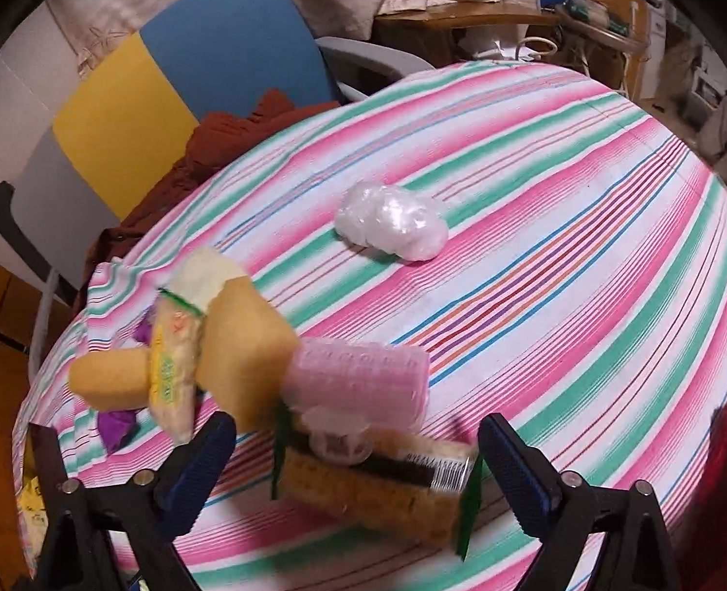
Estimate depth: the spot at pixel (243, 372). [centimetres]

The spot at pixel (243, 372) sits about 13 cm away.

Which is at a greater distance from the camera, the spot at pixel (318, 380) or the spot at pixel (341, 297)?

The spot at pixel (341, 297), I'd say.

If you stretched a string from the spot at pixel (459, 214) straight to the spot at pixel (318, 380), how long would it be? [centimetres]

Straight line: 14 cm.

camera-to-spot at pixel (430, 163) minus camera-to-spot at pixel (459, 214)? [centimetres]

The spot at pixel (430, 163) is 3 cm farther back.

